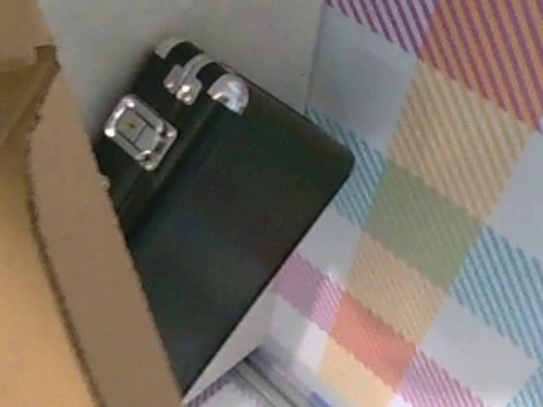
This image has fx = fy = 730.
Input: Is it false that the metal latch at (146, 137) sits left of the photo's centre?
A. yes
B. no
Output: B
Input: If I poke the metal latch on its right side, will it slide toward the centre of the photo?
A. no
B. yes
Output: A
